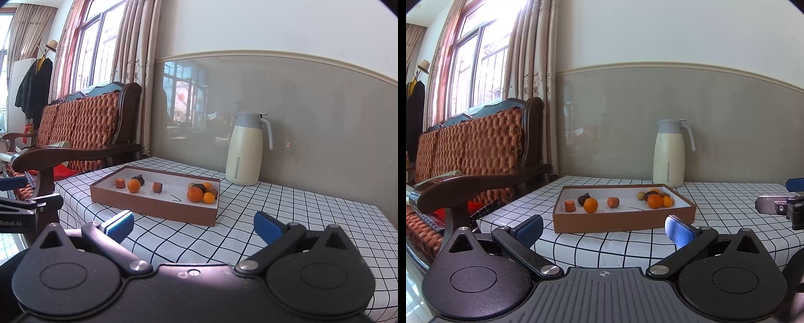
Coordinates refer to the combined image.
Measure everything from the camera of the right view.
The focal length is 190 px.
**Point <522, 76> closer than the brown box at <625, 220>?
Options: Yes | No**
No

**point <532, 226> vs point <680, 112>, which is further away
Options: point <680, 112> | point <532, 226>**
point <680, 112>

**For point <624, 134> and point <696, 221>, which is farther from the camera?
Options: point <696, 221> | point <624, 134>**
point <624, 134>

